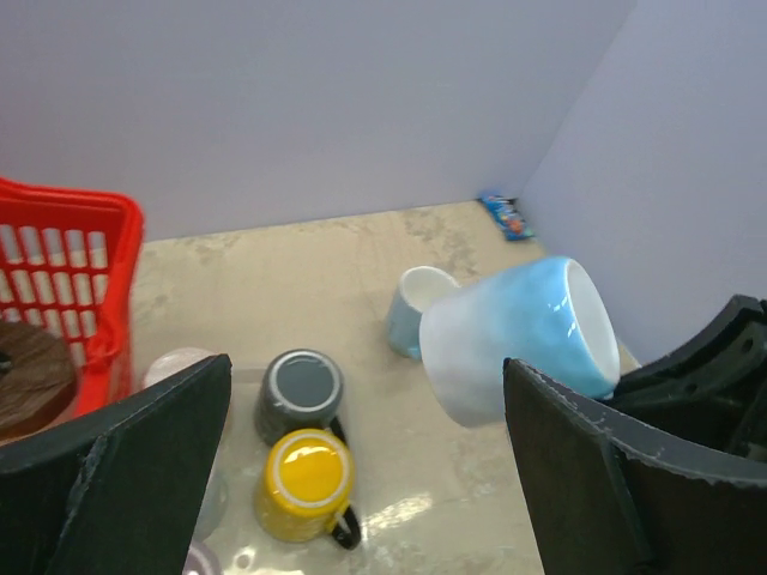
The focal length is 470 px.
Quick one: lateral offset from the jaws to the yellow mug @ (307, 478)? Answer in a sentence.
For the fingers to line up with the yellow mug @ (307, 478), the hand should shift 6.8 cm to the left.
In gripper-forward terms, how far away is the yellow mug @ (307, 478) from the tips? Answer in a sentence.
In the gripper's forward direction, the gap from the tips to the yellow mug @ (307, 478) measures 7.6 cm.
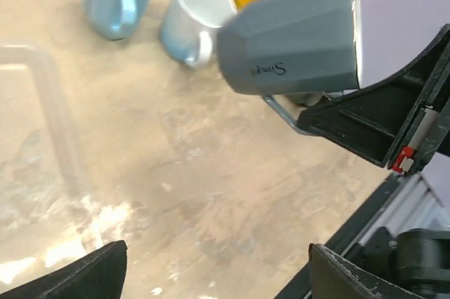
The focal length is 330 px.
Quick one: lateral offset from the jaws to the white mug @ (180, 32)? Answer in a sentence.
For the fingers to line up with the white mug @ (180, 32), the hand should shift 6.2 cm to the left.
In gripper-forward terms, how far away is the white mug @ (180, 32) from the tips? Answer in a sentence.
In the gripper's forward direction, the gap from the tips to the white mug @ (180, 32) measures 38.7 cm.
